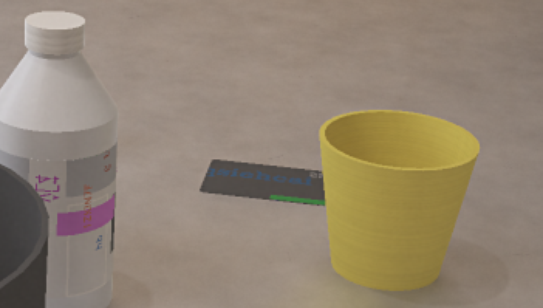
- dist the cup at 393,205 to the card at 265,181: 17.2 centimetres
- more distant of the cup at 393,205 / point 478,200: point 478,200
- est. distance point 478,254 to the bottle at 64,158: 27.6 centimetres
